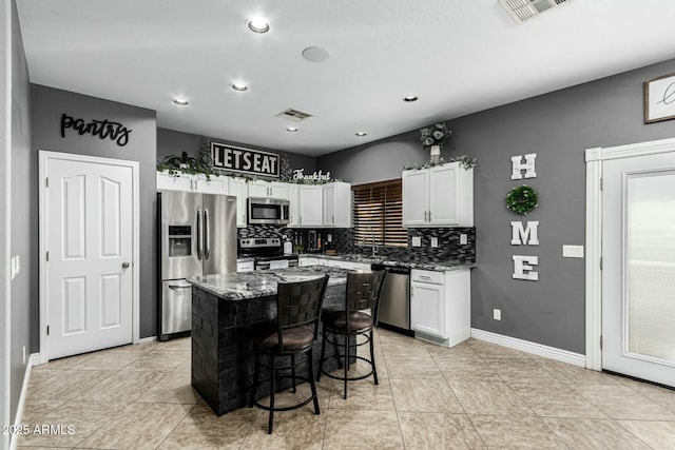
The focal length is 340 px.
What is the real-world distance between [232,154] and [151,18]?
3.16m

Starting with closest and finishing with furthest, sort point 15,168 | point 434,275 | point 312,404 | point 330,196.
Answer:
point 15,168 → point 312,404 → point 434,275 → point 330,196

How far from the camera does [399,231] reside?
5.03 meters

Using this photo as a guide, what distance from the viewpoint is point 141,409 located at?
2459 mm

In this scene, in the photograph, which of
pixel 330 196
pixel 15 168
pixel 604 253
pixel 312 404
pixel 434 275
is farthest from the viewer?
pixel 330 196

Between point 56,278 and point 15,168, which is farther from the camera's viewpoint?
point 56,278

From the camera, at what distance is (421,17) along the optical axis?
7.44 ft

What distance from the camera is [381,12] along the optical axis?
222 cm

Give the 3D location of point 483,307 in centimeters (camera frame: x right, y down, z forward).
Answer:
(173, 97, 399)

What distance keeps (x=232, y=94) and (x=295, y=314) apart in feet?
8.24

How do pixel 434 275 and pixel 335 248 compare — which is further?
pixel 335 248

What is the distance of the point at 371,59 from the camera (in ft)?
9.26

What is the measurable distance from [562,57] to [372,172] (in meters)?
3.00

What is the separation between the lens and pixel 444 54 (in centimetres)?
273

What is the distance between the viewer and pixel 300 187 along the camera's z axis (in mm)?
5832

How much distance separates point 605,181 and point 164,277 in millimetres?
4701

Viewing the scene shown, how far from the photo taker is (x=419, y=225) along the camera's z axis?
4.36 metres

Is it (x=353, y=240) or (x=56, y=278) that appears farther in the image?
(x=353, y=240)

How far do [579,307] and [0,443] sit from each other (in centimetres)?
424

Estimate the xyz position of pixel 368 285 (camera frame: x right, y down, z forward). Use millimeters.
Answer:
(246, 476, 2670)

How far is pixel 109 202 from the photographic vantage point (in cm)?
369

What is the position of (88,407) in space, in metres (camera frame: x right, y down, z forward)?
(-1.84, 1.35, 2.49)

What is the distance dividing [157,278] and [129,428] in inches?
80.9
